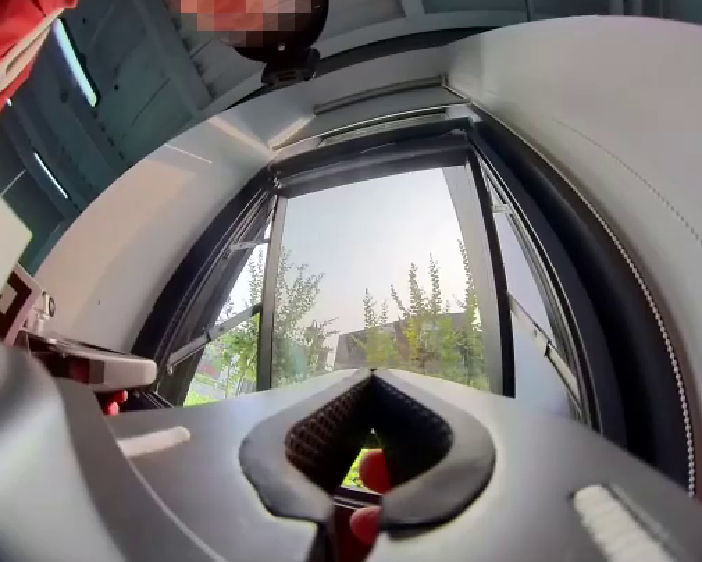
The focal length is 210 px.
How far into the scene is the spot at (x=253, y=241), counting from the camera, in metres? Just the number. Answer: 0.646
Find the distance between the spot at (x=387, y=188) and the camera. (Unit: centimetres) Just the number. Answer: 61.5
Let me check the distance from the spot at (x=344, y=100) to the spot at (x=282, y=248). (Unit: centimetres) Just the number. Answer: 93.8
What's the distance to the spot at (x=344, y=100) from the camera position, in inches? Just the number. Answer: 37.7
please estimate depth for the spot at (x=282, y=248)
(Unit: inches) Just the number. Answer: 28.3
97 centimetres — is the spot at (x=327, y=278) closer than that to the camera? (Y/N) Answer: Y.
